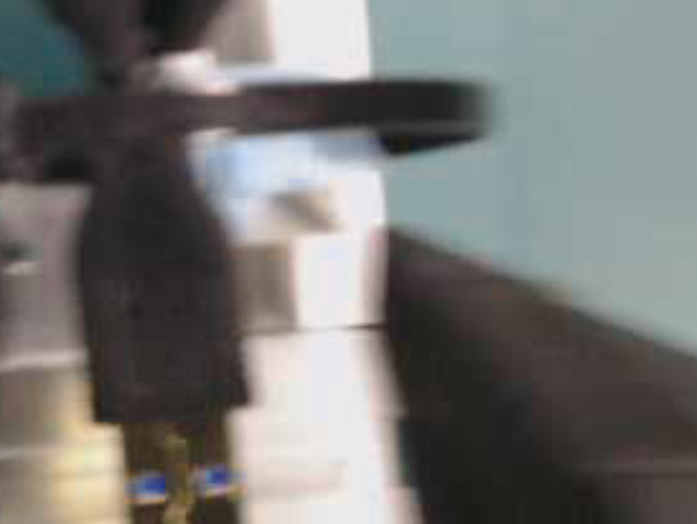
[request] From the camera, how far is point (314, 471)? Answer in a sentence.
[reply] Relative to the camera, point (314, 471) sits at a depth of 0.189 metres.
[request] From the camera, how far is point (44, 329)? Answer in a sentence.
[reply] Relative to the camera, point (44, 329) sits at a depth of 0.181 metres.
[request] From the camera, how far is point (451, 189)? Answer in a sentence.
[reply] Relative to the camera, point (451, 189) sits at a depth of 0.225 metres.
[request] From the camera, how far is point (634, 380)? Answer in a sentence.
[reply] Relative to the camera, point (634, 380) sits at a depth of 0.124 metres.
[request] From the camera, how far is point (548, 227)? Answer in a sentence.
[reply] Relative to the camera, point (548, 227) sits at a depth of 0.229 metres.
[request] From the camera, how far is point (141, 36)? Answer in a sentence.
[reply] Relative to the camera, point (141, 36) sits at a depth of 0.133 metres.
